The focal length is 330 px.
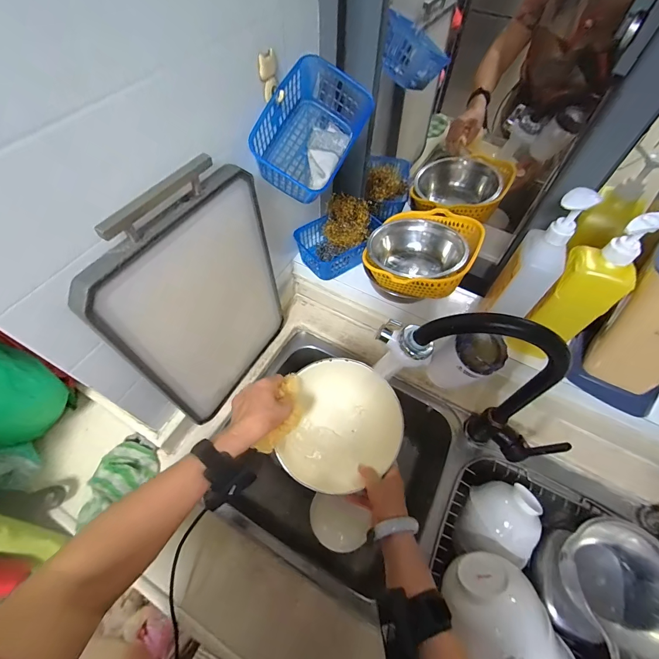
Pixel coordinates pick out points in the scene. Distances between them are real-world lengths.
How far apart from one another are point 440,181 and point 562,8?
0.677m

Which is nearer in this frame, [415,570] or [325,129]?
[415,570]

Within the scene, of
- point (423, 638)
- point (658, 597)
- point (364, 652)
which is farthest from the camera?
point (658, 597)

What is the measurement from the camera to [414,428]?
0.782 metres

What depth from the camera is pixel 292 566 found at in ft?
1.674

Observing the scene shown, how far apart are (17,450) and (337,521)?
571mm

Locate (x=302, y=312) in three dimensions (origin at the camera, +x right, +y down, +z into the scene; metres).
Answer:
(-0.063, -0.040, 0.765)

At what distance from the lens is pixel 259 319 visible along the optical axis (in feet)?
2.043

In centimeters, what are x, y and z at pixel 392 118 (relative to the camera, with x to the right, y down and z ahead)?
(15.8, -53.1, 83.4)

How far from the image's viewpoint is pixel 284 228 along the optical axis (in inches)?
27.34

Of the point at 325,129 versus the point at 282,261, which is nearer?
the point at 325,129

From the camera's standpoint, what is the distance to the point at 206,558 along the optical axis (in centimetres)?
50.6

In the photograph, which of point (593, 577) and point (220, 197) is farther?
point (593, 577)

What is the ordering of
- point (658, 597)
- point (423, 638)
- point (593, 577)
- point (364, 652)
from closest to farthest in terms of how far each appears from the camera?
point (423, 638) < point (364, 652) < point (658, 597) < point (593, 577)

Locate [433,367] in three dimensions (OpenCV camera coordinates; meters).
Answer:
(0.140, 0.051, 0.444)

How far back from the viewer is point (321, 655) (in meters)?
0.448

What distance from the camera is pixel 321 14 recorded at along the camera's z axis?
0.458m

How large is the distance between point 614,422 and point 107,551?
29.58 inches

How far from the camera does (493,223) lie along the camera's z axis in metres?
0.961

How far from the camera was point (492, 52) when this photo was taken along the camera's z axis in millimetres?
973

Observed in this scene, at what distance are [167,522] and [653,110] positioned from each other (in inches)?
27.79

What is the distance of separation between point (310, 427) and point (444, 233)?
1.371 feet

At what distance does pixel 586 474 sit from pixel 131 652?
2.923 ft
